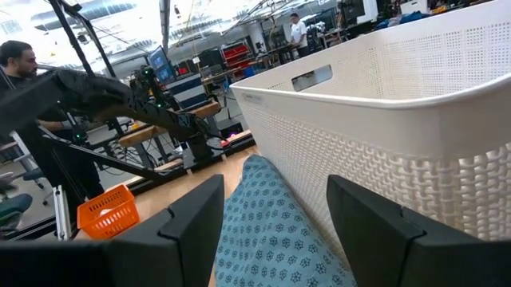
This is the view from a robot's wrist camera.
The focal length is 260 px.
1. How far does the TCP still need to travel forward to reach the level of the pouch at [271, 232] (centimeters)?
12.4
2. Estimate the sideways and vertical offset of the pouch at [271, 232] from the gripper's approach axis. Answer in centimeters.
0.7 right, then 12.8 down
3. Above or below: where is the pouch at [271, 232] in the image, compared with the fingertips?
below
